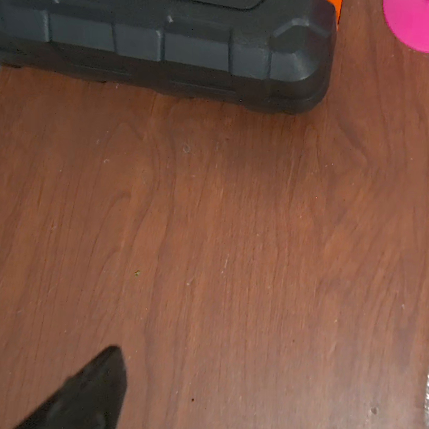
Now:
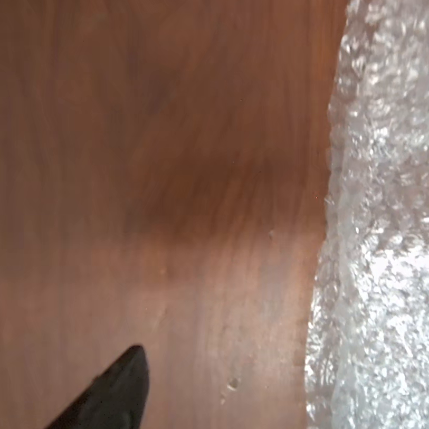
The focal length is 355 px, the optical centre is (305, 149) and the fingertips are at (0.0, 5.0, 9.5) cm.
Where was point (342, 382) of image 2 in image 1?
out of view
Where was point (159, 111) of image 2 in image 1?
[341, 222]
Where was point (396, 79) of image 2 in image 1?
out of view
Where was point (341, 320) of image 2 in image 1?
out of view
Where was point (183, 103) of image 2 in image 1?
[355, 219]
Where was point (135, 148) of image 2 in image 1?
[327, 243]
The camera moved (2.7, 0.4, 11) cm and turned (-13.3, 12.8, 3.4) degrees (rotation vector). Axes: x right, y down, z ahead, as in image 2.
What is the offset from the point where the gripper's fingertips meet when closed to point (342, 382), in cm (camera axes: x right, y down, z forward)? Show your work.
Same point in image 1: out of view, so can't triangulate
Depth ~ 15.9 cm
Right of the camera ~ 1.7 cm
Down from the camera ~ 9.8 cm
From the fingertips = (right, down, depth) - fingertips = (1.7, 9.8, 15.9) - (0.0, 5.0, 9.5) = (1.7, 4.8, 6.4) cm
Between the fingers? no
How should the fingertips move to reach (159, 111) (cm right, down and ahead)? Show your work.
Same point in image 1: (341, 222)
Lens distortion: small
With the camera's turn undone = (341, 222) rotated by (13.3, -12.8, -3.4) degrees = (263, 138)
Parallax in x = 263 - 159 = 104 px
Pixels from centre = 263 - 305 = -42 px
Depth = (focal length * move right - pixels from centre * move ahead) / parallax = (355 * 2.7 - (-42) * 11) / 104 = (958.5 - (-462)) / 104 = 1420.5 / 104 = 13.7 cm
Right of the camera = (x - centre x) * depth / focal length = (159 - 305) * 13.7 / 355 = -5.6 cm
Down from the camera = (y - centre y) * depth / focal length = (111 - 149) * 13.7 / 355 = -1.5 cm
From the fingertips = (right, down, depth) - fingertips = (-5.6, -1.5, 13.7) - (0.0, 5.0, 9.5) = (-5.6, -6.5, 4.2) cm
Between the fingers? no
